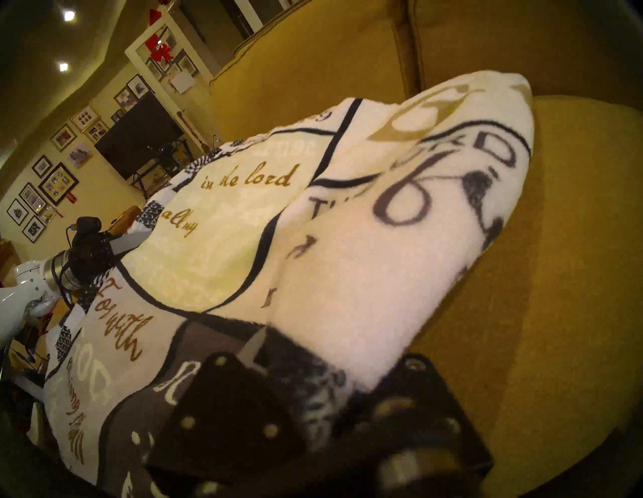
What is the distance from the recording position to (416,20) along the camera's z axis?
332 mm

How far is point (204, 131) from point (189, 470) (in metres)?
4.097

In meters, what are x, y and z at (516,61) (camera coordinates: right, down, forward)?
(0.261, -0.242, 0.243)

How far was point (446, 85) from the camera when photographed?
0.821 ft

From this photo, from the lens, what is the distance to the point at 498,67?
0.872ft

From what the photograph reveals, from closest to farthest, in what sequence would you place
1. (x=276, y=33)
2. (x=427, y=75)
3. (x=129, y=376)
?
(x=129, y=376)
(x=427, y=75)
(x=276, y=33)

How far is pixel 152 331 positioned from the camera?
0.203m

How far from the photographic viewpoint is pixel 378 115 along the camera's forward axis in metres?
0.329

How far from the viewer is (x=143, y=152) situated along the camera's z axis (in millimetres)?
3609

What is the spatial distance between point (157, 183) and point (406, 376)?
5.231 m

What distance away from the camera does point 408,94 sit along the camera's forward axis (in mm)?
399

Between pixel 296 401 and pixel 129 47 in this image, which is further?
pixel 129 47

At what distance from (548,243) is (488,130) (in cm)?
8.0

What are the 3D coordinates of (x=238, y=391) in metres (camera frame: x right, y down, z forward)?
(-0.023, 0.042, 0.066)

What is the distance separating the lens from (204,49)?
266.8cm

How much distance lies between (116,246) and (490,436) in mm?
510

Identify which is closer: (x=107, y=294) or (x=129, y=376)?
(x=129, y=376)
